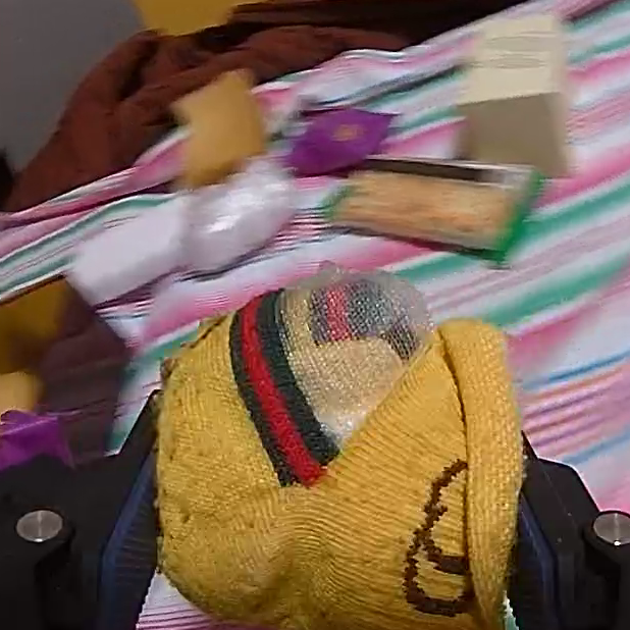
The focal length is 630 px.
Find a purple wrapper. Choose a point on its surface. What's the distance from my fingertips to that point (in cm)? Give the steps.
Where the fingertips would meet: pixel (329, 411), depth ≈ 12.9 cm
Purple wrapper: pixel (335, 139), depth ≈ 36.3 cm
Forward = object depth - fingertip depth = 36.3 - 12.9 = 23.4 cm
Right of the fingertips ≈ 0.6 cm
Down from the fingertips ≈ -9.4 cm
Total distance = √(forward² + right² + down²) = √(23.4² + 0.6² + (-9.4)²) = 25.2 cm
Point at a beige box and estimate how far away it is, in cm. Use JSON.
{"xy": [517, 79], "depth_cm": 28.9}
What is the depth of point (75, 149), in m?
0.62
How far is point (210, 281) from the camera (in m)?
0.34
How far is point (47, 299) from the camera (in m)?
0.32
